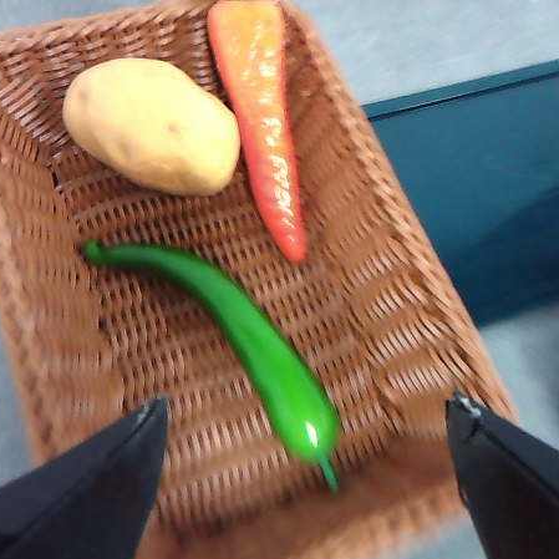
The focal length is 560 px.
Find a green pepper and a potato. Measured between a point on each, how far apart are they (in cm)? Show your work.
Green pepper: pixel (239, 330), depth ≈ 27.7 cm
Potato: pixel (151, 123), depth ≈ 28.6 cm
Gap in the image plane ≈ 11.4 cm
Depth gap = 28.6 - 27.7 = 0.9 cm
Total distance = sqrt(gap in the image plane^2 + depth gap^2) = sqrt(11.4^2 + 0.9^2) = 11.4 cm
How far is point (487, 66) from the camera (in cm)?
40.9
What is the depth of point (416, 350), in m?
0.285
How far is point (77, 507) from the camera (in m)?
0.090
